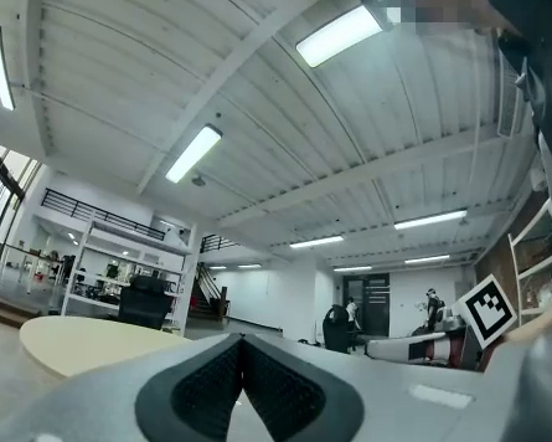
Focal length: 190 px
The distance between the lens and point <155, 308> is 1.40 m.
The picture puts point <127, 304> at a depth of 1.27 m.
Point <251, 178> is at a depth of 2.87 m.
Comparing how far point <341, 174> and point <166, 301> are from the camera, the farther is point <341, 174>.
